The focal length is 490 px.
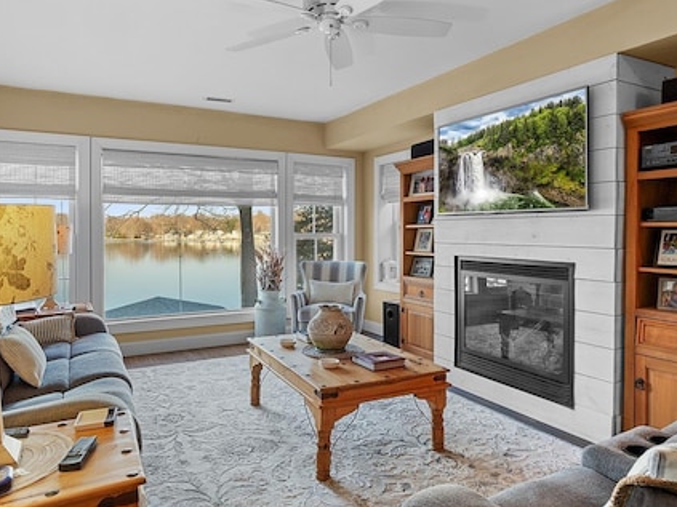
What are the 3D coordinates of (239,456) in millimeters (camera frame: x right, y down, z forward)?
(-571, 1159, 2761)

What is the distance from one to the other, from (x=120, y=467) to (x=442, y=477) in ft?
5.75

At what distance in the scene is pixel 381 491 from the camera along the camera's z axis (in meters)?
2.42

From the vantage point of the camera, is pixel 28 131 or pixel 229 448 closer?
pixel 229 448

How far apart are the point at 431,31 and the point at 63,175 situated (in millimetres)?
3828

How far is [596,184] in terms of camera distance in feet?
10.0

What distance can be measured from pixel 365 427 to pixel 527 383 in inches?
47.7

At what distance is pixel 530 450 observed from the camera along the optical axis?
2.94 m

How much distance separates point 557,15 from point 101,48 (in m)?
3.12

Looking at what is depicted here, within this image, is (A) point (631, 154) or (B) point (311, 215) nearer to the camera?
(A) point (631, 154)

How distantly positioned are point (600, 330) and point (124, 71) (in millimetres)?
4046

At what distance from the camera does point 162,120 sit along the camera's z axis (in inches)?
200

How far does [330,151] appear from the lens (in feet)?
20.2

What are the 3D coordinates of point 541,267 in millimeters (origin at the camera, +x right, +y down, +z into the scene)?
(1380, 98, 3414)

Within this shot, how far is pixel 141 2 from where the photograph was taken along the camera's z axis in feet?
9.20

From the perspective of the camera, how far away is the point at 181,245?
5452mm

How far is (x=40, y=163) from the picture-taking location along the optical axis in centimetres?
460

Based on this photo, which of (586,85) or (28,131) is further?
(28,131)

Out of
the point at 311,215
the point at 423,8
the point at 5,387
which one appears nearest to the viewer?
the point at 5,387

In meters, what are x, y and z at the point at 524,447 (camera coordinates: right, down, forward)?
(1.10, 1.16, 2.98)

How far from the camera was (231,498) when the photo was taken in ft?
7.69

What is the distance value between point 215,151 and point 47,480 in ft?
14.6

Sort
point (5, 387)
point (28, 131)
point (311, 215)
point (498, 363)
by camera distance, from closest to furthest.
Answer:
point (5, 387) < point (498, 363) < point (28, 131) < point (311, 215)
